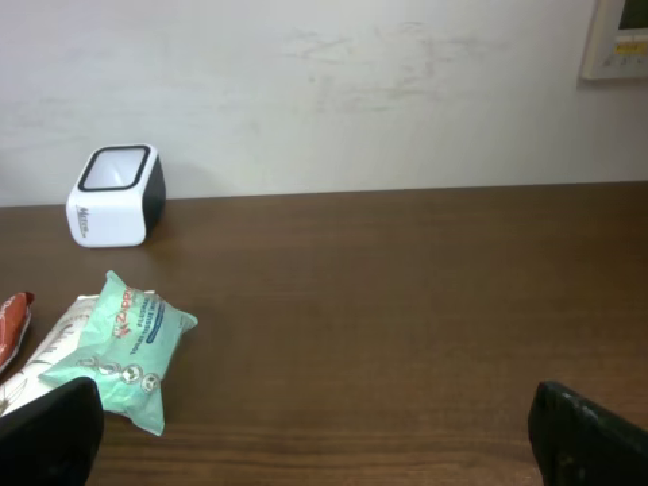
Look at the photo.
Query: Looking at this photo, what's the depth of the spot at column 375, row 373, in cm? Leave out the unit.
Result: 32.9
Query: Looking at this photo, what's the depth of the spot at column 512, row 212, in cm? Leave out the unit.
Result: 55.6
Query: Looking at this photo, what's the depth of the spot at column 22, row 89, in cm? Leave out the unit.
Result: 55.9
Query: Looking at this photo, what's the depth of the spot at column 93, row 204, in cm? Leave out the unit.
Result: 49.1
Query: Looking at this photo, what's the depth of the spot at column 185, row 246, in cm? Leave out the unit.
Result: 51.2
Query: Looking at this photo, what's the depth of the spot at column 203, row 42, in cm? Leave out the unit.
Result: 53.0
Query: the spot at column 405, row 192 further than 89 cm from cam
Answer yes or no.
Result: no
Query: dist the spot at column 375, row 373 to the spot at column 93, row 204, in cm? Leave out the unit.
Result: 37.0
